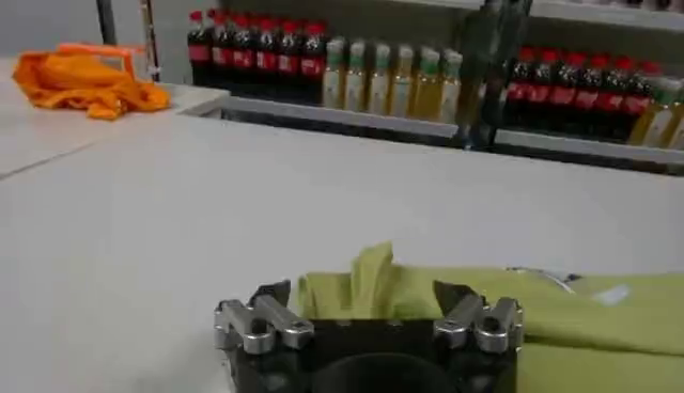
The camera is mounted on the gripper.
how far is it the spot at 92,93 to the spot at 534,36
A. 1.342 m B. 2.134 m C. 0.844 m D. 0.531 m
A. 1.342 m
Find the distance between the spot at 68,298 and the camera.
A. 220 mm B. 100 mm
A. 220 mm
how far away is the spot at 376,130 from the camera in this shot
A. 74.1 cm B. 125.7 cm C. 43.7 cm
B. 125.7 cm
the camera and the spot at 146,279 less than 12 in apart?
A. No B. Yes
B. Yes
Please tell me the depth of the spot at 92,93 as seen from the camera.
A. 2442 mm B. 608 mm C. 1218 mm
B. 608 mm
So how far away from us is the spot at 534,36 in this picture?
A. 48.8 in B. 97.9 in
A. 48.8 in
